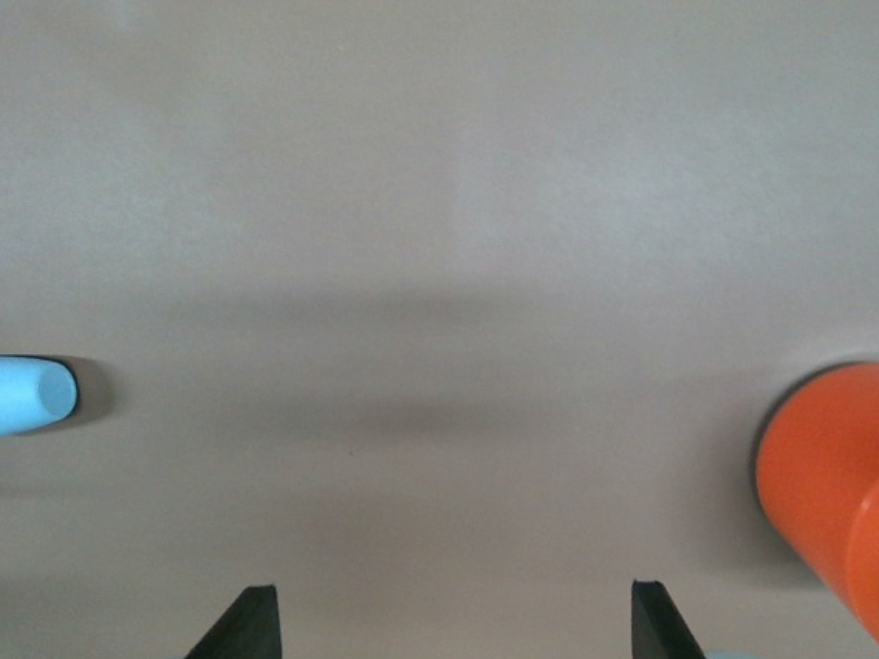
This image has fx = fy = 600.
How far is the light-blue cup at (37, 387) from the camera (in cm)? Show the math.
Actual size ≈ 6.0 cm
Edges: (37, 359), (37, 427)
Apparent size = 427 - 359 = 68 px
Distance = focal length * actual size / apparent size = 600 * 6.0 / 68 = 52.9 cm
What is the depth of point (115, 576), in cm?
60.0
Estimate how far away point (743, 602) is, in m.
0.560
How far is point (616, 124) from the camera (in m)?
0.481
